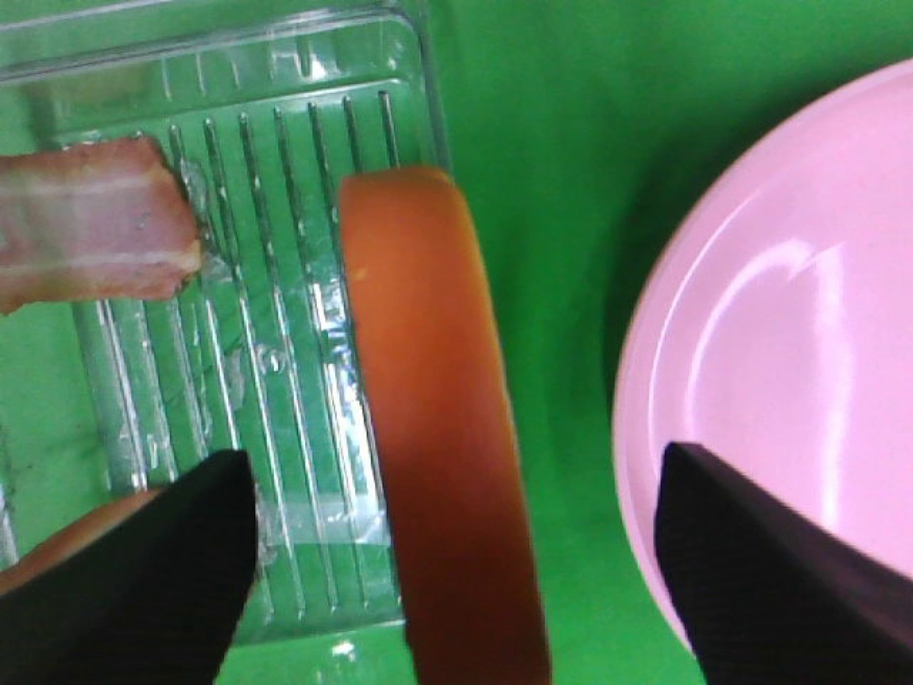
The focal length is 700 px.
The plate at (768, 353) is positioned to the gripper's right.
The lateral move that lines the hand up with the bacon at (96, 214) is 11 cm left.
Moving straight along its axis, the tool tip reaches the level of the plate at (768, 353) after 10 cm.
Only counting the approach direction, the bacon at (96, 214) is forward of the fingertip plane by 11 cm.
